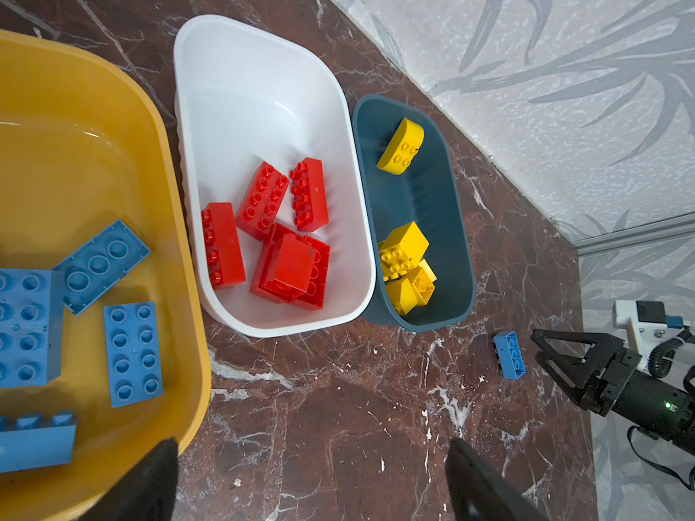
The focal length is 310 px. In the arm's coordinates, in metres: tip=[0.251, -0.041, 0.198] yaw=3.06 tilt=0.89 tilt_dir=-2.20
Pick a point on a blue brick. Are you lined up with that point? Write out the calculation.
Blue brick: at (3, 445)
Spot straight below the gripper: (200, 413)
Gap right in the picture: about -0.094 m
Gap up in the picture: about -0.013 m
Picture right, in the arm's axes = (cos(yaw), sin(yaw)) = (cos(3.06), sin(3.06)) = (-0.997, 0.082)
Picture up, in the arm's axes = (-sin(yaw), cos(yaw)) = (-0.082, -0.997)
Move = gap right * picture right + gap up * picture up = -0.094 * (-0.997, 0.082) + (-0.013) * (-0.082, -0.997) = (0.095, 0.005) m
Target = tip + move = (0.251, -0.041) + (0.095, 0.005) = (0.346, -0.036) m
Length of the move = sqrt(0.095^2 + 0.005^2) = 0.095 m
Lined up (within 0.02 m)? 0.095 >= 0.02, so no
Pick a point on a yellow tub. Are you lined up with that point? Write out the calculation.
Yellow tub: at (16, 138)
Spot straight below the gripper: (200, 413)
Gap right in the picture: about -0.124 m
Gap up in the picture: about 0.169 m
Picture right, in the arm's axes = (cos(yaw), sin(yaw)) = (cos(3.06), sin(3.06)) = (-0.997, 0.082)
Picture up, in the arm's axes = (-sin(yaw), cos(yaw)) = (-0.082, -0.997)
Move = gap right * picture right + gap up * picture up = -0.124 * (-0.997, 0.082) + 0.169 * (-0.082, -0.997) = (0.110, -0.179) m
Target = tip + move = (0.251, -0.041) + (0.110, -0.179) = (0.361, -0.220) m
Length of the move = sqrt(0.110^2 + (-0.179)^2) = 0.210 m
Lined up (within 0.02 m)? 0.210 >= 0.02, so no
